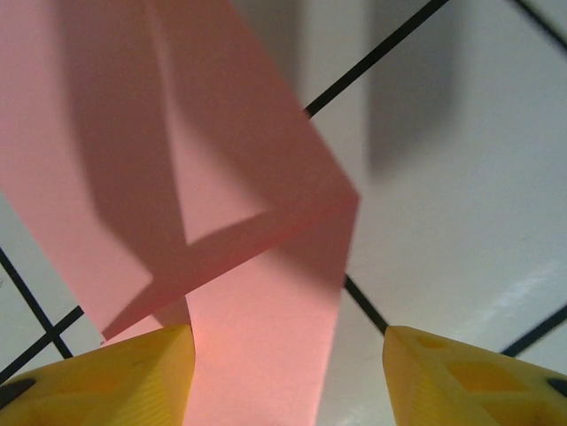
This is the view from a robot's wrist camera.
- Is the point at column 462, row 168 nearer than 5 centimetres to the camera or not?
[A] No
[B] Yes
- A
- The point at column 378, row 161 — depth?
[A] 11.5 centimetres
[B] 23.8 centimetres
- A
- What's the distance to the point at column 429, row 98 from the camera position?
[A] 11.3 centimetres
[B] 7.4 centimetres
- A
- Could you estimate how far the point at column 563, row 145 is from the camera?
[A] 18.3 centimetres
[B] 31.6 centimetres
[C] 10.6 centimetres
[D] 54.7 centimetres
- C
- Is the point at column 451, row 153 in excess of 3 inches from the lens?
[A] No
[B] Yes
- B
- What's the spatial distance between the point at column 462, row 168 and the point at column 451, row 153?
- 0.6 centimetres
